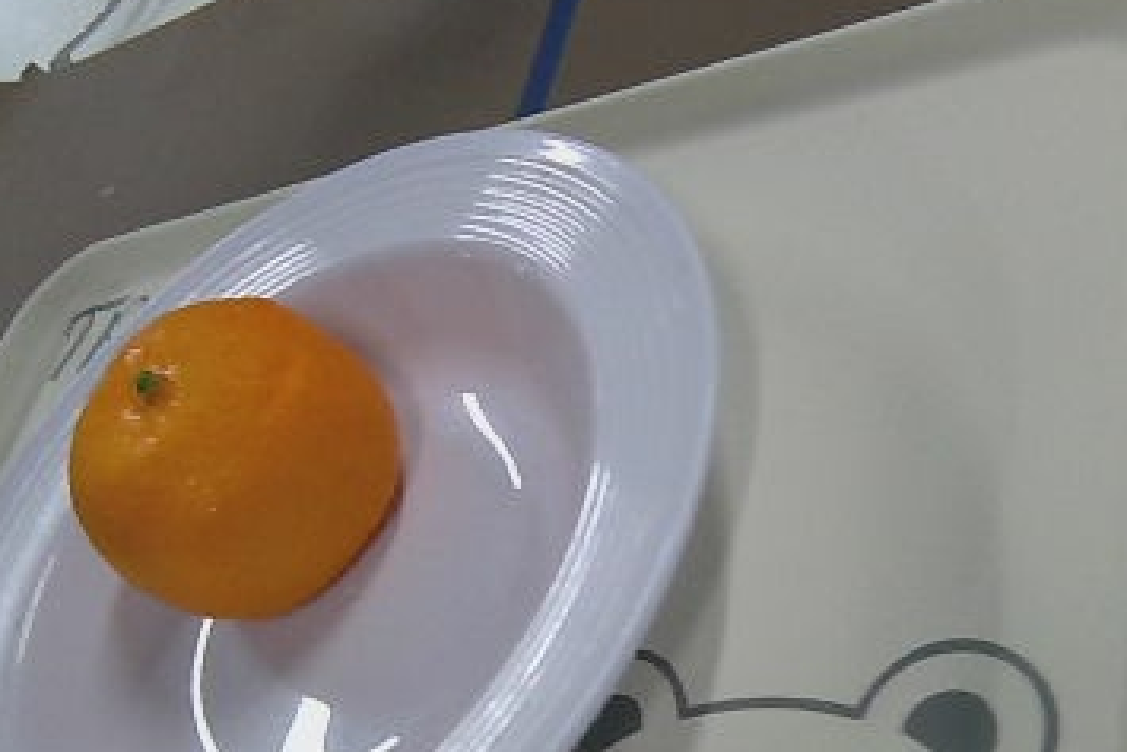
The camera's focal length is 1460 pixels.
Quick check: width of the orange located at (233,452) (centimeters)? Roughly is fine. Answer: about 7 centimeters
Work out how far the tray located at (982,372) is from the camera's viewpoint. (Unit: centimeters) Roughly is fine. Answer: about 28 centimeters
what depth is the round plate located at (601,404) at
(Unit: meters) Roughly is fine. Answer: about 0.30 meters
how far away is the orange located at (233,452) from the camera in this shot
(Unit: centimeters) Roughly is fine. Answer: about 31 centimeters
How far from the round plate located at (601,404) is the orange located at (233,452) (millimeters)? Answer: about 80 millimeters
